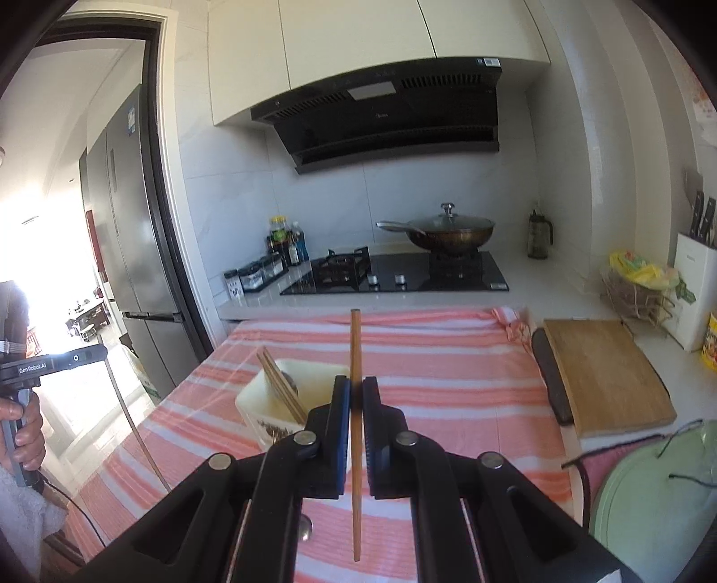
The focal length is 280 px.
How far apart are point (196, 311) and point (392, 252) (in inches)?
33.27

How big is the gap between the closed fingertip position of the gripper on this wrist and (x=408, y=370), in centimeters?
44.3

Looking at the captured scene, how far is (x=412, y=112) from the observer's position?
2.624ft

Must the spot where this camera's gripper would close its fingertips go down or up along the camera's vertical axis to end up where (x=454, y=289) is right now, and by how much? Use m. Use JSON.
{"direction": "up", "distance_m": 0.094}

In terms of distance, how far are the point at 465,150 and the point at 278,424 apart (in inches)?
42.77

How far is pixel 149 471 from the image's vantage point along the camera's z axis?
35.0 cm

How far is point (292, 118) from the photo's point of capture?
0.877 m

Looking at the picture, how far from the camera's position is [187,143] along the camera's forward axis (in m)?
0.728

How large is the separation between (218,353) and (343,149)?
0.905 m

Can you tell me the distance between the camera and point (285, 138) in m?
0.968

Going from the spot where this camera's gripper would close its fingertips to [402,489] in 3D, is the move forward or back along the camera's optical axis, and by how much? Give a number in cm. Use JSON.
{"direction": "back", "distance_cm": 6.6}

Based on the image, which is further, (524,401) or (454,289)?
(454,289)

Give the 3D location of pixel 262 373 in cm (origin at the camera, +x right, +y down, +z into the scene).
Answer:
(-14.7, 10.2, 41.8)

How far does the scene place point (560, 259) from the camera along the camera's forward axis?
30.01 inches

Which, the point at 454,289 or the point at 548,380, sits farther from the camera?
the point at 454,289

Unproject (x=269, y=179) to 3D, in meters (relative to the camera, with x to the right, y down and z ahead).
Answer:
(-0.422, -0.652, 1.224)

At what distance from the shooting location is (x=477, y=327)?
0.628 meters

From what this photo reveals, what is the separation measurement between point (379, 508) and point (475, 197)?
3.721 feet

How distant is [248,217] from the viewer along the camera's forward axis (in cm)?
110.5

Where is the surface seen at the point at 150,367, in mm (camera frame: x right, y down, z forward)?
(-1300, 366, 1382)

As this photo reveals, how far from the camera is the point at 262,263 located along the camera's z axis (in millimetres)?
1064

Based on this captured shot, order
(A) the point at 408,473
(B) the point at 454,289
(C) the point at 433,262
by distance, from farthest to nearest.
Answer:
1. (C) the point at 433,262
2. (B) the point at 454,289
3. (A) the point at 408,473

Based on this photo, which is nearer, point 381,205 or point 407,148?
point 407,148

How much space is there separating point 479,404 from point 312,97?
0.982 meters

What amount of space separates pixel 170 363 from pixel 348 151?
134.7cm

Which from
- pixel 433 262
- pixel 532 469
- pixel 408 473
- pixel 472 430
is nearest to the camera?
pixel 408 473

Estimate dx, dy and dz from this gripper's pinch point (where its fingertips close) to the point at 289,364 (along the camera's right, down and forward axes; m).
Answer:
(-0.106, 0.053, 0.310)
